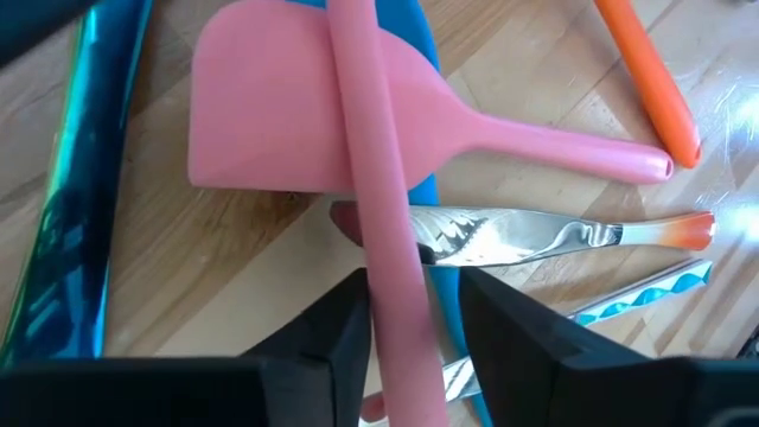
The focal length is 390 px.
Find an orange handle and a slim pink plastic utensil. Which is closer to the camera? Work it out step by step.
Orange handle: at (665, 104), depth ≈ 15.3 cm
Slim pink plastic utensil: at (404, 330), depth ≈ 8.4 cm
Depths: 8.4 < 15.3
Answer: slim pink plastic utensil
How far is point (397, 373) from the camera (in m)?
0.09
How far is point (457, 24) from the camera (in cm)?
11.1
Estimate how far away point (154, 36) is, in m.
0.08
